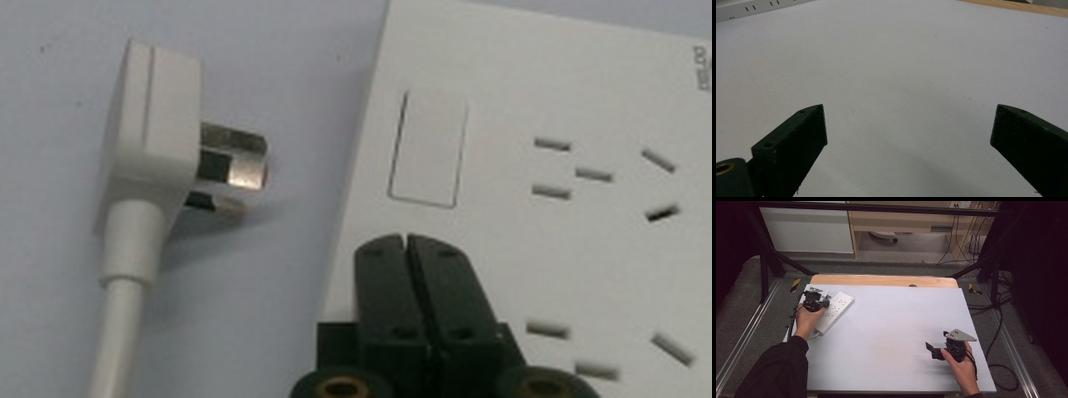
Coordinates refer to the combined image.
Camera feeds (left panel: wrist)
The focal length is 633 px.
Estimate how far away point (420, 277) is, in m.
0.093
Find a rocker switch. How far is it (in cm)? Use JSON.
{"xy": [427, 148], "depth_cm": 13.5}
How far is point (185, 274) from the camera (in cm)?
14.7
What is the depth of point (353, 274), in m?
0.102
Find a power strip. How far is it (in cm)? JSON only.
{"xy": [597, 240], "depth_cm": 12.6}
